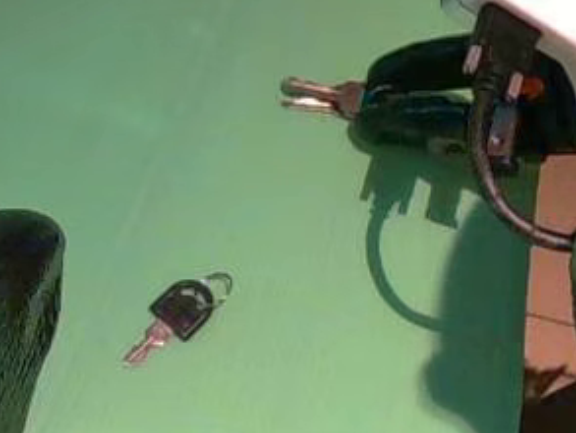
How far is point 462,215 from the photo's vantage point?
13.95 inches

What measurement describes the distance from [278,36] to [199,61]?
0.044m

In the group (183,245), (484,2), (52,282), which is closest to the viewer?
(52,282)

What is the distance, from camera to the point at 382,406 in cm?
30.5

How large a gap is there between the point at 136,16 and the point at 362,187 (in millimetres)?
152

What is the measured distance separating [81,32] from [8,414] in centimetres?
34.2

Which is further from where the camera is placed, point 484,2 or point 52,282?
point 484,2

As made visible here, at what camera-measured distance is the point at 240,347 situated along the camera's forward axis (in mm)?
311

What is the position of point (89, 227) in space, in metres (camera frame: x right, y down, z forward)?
(-0.084, 0.005, 0.333)

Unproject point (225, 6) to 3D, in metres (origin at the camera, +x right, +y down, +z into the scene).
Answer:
(-0.034, -0.110, 0.415)

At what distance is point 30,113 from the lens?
364 millimetres

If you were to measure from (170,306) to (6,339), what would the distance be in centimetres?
23.6

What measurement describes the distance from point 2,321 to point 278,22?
0.351 metres

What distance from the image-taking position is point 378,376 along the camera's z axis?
311 millimetres

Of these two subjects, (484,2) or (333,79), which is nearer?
(484,2)

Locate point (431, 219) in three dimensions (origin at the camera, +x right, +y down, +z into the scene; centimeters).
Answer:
(6.2, 0.1, 35.2)

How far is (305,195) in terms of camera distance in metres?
0.352

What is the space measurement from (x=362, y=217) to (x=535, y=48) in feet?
0.379

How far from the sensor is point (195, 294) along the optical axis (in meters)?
0.319

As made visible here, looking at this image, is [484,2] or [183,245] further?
[183,245]

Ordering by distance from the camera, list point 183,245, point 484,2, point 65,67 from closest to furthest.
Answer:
point 484,2 < point 183,245 < point 65,67

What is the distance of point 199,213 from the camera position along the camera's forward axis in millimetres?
342

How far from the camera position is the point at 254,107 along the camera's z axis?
378mm
